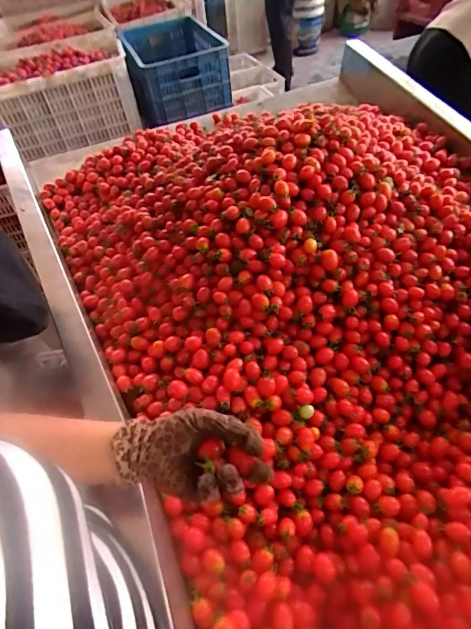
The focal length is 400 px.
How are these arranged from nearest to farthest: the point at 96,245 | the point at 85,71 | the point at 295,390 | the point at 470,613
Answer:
the point at 470,613 < the point at 295,390 < the point at 96,245 < the point at 85,71

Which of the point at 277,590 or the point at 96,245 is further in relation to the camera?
the point at 96,245

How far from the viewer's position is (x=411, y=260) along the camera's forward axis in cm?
68.7

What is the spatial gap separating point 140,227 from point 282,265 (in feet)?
1.075

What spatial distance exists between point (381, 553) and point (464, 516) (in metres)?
0.120

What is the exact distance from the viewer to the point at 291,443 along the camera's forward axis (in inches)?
22.84

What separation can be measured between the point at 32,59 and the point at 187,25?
638mm

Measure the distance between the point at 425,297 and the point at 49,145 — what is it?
1375 mm

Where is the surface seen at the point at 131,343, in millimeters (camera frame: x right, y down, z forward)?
(-175, 48, 679)

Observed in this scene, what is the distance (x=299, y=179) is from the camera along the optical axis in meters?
0.708

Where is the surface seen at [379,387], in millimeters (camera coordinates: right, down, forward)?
(232, 118, 645)

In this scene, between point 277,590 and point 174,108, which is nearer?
point 277,590

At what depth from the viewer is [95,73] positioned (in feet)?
4.569

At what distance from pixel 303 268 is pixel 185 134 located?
0.701 m

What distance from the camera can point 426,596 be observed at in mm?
462

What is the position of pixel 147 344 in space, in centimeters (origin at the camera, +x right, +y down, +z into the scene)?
(-14.9, 5.0, 67.6)

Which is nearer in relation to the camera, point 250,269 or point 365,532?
point 365,532

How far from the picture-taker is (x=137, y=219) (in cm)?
81.8

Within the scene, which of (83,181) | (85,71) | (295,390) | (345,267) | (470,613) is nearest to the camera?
(470,613)

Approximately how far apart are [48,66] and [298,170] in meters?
1.214

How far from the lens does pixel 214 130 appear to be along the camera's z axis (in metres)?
1.170

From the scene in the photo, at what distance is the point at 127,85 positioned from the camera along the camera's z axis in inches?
58.68

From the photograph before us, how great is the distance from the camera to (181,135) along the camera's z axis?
113.7 centimetres
